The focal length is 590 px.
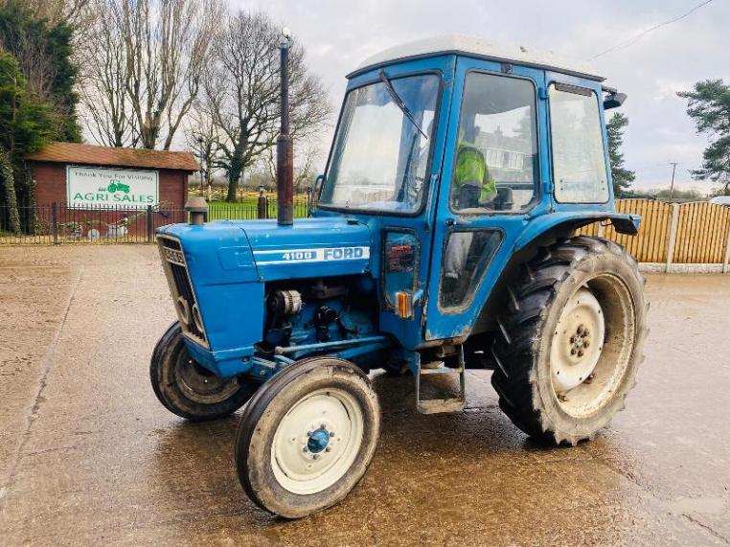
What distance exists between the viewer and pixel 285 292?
3348mm

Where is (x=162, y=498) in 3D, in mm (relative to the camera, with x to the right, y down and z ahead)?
(-1061, 1178, 3072)

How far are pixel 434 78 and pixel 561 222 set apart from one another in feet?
3.87

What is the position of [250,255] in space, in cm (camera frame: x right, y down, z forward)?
(-62, -10, 318)

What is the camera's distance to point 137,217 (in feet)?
61.1

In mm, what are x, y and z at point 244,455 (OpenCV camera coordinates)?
(-559, 846, 2727)

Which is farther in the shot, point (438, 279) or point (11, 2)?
point (11, 2)

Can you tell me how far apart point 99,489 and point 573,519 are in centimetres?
250

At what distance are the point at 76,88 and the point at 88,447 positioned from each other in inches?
1006

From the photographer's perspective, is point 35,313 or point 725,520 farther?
point 35,313

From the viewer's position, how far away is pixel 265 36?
29.8 metres

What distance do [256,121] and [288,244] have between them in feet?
95.9

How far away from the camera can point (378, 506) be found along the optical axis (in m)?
3.04

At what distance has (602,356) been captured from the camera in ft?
13.7

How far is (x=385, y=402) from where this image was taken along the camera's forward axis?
454 cm

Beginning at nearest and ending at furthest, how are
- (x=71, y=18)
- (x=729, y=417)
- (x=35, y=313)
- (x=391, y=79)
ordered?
(x=391, y=79)
(x=729, y=417)
(x=35, y=313)
(x=71, y=18)

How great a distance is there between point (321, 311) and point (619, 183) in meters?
36.9

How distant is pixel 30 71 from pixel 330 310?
2242 centimetres

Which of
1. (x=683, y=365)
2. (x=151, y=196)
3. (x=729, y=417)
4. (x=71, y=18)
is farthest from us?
(x=71, y=18)

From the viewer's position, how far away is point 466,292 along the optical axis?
354 centimetres

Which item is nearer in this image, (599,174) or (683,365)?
(599,174)

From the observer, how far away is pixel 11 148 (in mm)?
17062

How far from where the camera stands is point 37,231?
17.4 metres
